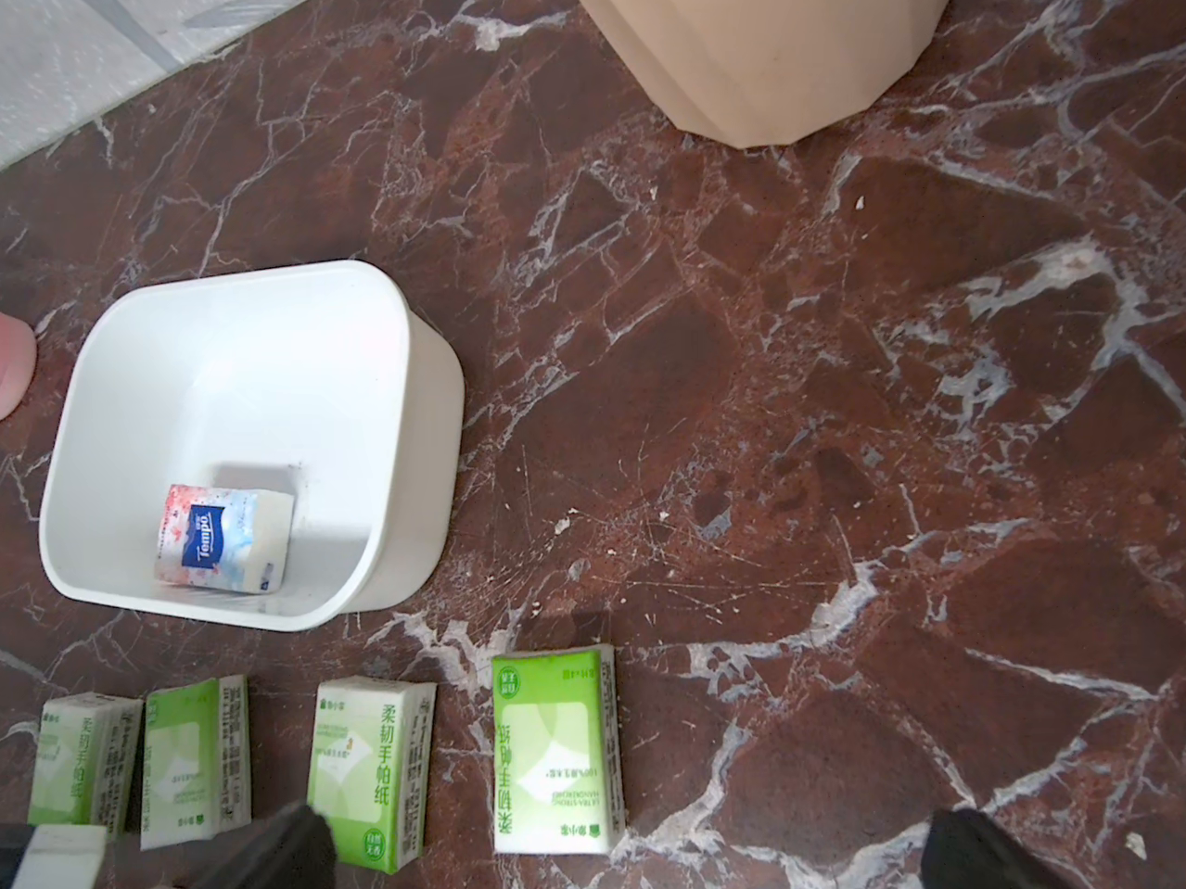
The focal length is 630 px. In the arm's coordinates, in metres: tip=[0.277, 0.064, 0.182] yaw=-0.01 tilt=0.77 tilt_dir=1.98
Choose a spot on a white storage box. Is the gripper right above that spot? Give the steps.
White storage box: pixel (267, 380)
Going straight down, the gripper lands at: (791, 705)
Gap right in the picture: about -0.313 m
Gap up in the picture: about 0.169 m
Picture right, in the arm's axes = (cos(yaw), sin(yaw)) = (cos(-0.01), sin(-0.01)) = (1.000, -0.010)
Picture up, in the arm's axes = (-sin(yaw), cos(yaw)) = (0.010, 1.000)
Move = gap right * picture right + gap up * picture up = -0.313 * (1.000, -0.010) + 0.169 * (0.010, 1.000) = (-0.311, 0.172) m
New position = tip + move = (0.277, 0.064) + (-0.311, 0.172) = (-0.034, 0.236) m
Distance to move = sqrt((-0.311)^2 + 0.172^2) = 0.355 m
Lined up (within 0.02 m)? 0.355 >= 0.02, so no
